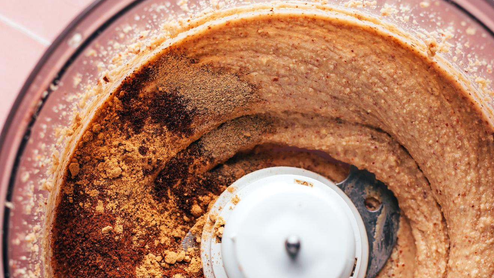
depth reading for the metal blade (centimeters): 30.8
